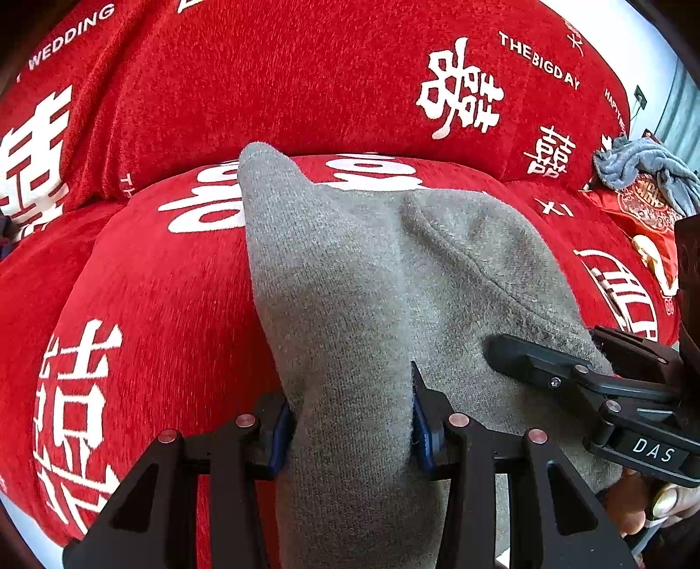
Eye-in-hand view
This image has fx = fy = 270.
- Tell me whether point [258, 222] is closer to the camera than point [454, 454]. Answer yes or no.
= No.
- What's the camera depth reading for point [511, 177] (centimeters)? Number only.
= 51.1
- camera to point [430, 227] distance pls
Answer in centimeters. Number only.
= 16.3
